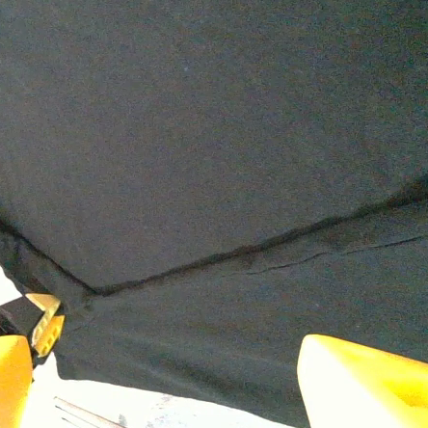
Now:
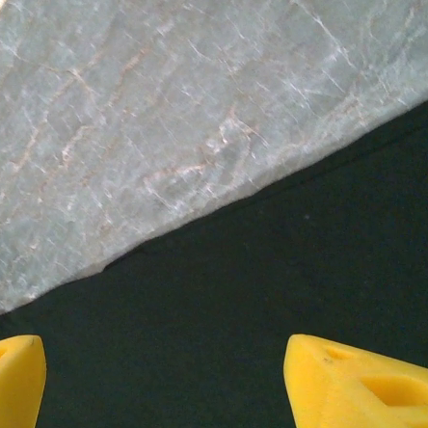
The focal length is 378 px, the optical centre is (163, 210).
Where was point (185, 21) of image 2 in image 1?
out of view
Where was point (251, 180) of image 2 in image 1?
out of view
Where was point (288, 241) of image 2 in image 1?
out of view
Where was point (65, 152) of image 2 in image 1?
out of view
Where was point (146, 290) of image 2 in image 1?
out of view
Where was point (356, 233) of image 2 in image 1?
out of view
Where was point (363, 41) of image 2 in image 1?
out of view
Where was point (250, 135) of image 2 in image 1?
out of view
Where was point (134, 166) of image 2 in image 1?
out of view
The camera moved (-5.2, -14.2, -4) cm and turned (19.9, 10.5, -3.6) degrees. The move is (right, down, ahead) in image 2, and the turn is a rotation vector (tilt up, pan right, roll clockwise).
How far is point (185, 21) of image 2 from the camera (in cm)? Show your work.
Same point in image 1: out of view, so can't triangulate
Depth by eye ≈ 23.0 cm
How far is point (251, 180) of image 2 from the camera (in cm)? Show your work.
Same point in image 1: out of view, so can't triangulate
Depth by eye ≈ 21.8 cm
